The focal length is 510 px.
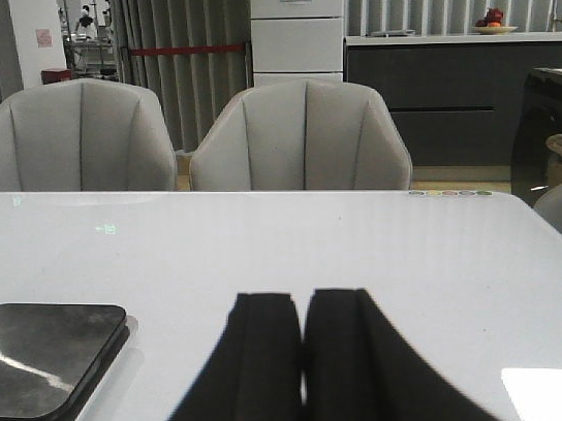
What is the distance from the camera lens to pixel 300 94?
1.193 metres

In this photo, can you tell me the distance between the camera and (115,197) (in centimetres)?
89.2

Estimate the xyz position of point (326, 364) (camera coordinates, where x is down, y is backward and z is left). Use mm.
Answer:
(30, -102, -9)

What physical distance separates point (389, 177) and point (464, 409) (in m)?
0.992

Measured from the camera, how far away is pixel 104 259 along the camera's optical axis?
2.161ft

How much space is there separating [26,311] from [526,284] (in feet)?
1.672

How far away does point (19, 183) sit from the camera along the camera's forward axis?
3.881 ft

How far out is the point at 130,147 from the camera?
116.2 centimetres

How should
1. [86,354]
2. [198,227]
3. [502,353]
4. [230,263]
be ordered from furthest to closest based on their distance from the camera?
1. [198,227]
2. [230,263]
3. [502,353]
4. [86,354]

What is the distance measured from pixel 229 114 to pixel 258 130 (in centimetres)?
7.6

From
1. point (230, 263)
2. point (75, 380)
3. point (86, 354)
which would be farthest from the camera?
point (230, 263)

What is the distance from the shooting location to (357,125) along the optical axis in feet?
3.695

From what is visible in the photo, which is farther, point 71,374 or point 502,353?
point 502,353

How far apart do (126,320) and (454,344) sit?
29.5cm

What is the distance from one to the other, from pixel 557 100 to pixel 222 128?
4.462 ft

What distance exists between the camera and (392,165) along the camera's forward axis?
1043 millimetres

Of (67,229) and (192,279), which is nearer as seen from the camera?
(192,279)

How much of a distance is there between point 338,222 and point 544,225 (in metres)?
0.291

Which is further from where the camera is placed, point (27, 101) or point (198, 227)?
point (27, 101)

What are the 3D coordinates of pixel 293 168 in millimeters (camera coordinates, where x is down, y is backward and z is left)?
(-98, -1188, -30)

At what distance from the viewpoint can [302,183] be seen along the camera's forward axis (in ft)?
3.913

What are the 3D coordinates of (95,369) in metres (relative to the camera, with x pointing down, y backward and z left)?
(0.120, -0.394, 0.139)

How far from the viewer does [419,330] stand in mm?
490
